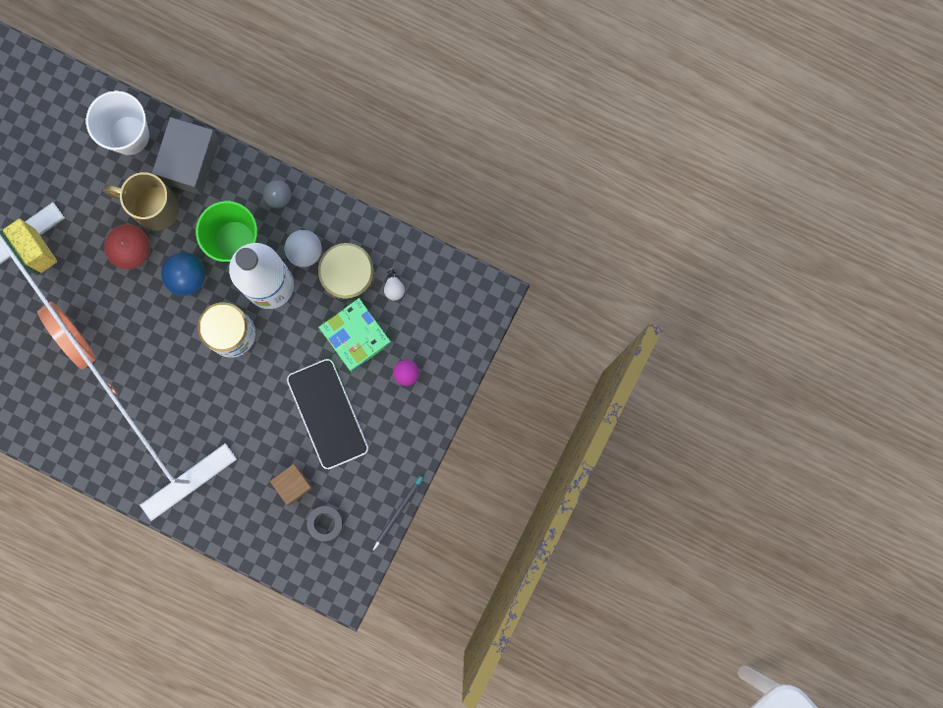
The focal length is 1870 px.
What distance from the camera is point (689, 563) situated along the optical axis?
145.50 inches

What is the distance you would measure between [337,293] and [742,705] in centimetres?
135.4

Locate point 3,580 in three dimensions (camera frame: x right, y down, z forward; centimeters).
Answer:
(-92.4, 44.7, 369.2)

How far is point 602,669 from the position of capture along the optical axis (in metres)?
3.678

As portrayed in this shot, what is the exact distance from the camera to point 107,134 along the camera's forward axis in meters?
2.883

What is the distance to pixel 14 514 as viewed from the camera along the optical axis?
3.702 metres

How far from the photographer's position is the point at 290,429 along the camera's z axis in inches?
112.83

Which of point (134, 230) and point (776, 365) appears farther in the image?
point (776, 365)

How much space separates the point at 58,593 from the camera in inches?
145.26

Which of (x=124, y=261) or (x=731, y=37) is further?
(x=731, y=37)

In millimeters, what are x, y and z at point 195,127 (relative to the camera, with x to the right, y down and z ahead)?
(-417, -342, 2827)

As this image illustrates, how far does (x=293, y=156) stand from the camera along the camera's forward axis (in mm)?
3762

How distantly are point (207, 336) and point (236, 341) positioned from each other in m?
0.043

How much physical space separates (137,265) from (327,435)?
38.9 centimetres

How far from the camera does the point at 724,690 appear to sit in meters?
3.675

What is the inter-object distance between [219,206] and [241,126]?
3.262ft
